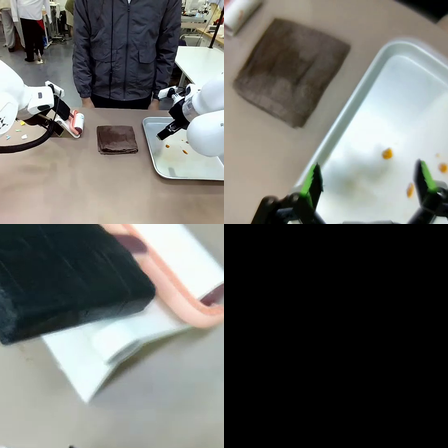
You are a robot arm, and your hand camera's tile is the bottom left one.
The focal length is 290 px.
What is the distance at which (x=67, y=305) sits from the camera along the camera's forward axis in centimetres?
11.3

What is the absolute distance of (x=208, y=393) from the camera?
0.751 ft

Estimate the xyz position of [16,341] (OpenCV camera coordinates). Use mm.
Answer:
(-36, 1, 107)

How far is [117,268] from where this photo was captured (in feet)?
0.48

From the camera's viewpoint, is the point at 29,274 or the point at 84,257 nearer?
the point at 29,274

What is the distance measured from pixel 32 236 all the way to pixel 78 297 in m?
0.04

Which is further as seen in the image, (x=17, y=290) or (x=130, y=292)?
(x=130, y=292)

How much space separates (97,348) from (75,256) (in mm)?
52

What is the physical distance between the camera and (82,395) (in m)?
0.24

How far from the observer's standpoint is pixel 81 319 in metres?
0.13

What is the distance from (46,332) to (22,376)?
0.540ft

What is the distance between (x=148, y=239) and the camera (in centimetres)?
20.1

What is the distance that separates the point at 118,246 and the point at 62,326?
67 mm

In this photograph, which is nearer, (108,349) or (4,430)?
(108,349)

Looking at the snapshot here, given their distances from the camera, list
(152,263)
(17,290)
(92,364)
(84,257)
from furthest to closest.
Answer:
(92,364), (152,263), (84,257), (17,290)

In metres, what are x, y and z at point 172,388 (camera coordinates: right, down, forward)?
(0.049, 0.043, 0.236)

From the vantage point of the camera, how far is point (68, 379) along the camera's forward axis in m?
0.26

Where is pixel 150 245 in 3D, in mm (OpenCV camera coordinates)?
(25, -63, 198)

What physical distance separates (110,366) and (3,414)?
0.13 metres

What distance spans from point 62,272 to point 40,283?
14 mm

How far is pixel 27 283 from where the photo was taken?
4.23 inches

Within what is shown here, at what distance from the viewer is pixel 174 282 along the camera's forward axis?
18.3 centimetres

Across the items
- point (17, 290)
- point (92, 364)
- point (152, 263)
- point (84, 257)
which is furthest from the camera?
point (92, 364)
